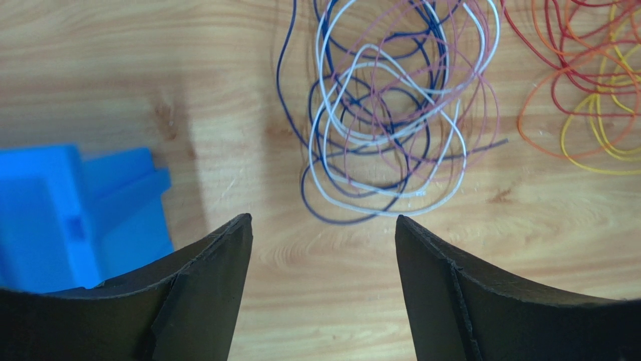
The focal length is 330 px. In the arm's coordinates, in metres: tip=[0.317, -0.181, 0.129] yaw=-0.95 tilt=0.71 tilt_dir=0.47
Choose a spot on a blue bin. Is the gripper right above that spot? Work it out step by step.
Blue bin: pixel (83, 224)
Going straight down, the gripper lands at: (306, 182)
Offset right in the picture ≈ -0.106 m
Offset up in the picture ≈ 0.002 m
Picture right, in the arm's axes = (cos(yaw), sin(yaw)) = (cos(-0.95), sin(-0.95)) = (0.582, -0.813)
Picture up, in the arm's axes = (-sin(yaw), cos(yaw)) = (0.813, 0.582)
Move = offset right × picture right + offset up × picture up = -0.106 × (0.582, -0.813) + 0.002 × (0.813, 0.582) = (-0.060, 0.087) m
Goal = tip + move = (0.317, -0.181) + (-0.060, 0.087) = (0.257, -0.094) m
Length of the move = √((-0.060)² + 0.087²) = 0.106 m
Lined up (within 0.02 m)? 0.106 ≥ 0.02, so no
